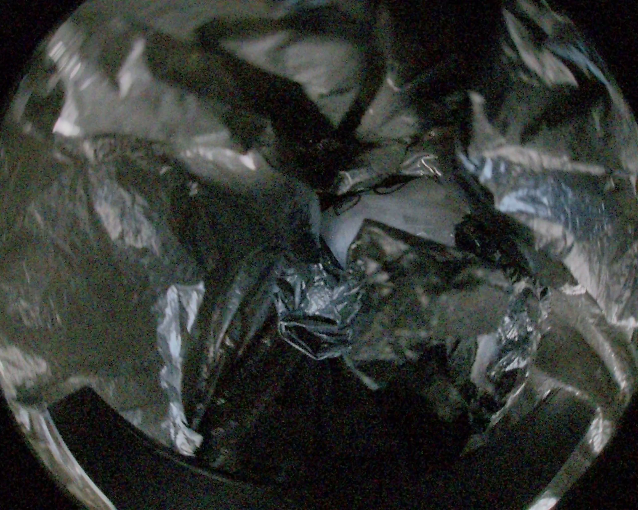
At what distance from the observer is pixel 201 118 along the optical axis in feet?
0.478
